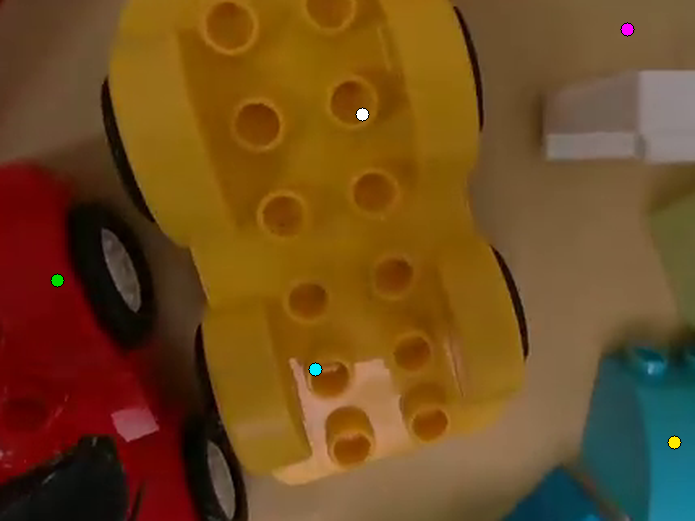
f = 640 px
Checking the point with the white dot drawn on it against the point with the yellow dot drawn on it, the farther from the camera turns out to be the point with the yellow dot drawn on it.
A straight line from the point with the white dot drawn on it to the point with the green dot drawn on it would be 5.7 cm long.
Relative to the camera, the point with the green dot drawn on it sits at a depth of 11.0 cm.
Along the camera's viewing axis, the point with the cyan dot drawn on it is 11.9 cm out.
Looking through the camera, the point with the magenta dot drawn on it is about 13.4 cm away.
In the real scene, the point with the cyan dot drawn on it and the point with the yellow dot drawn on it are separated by 8.7 cm, point to point.
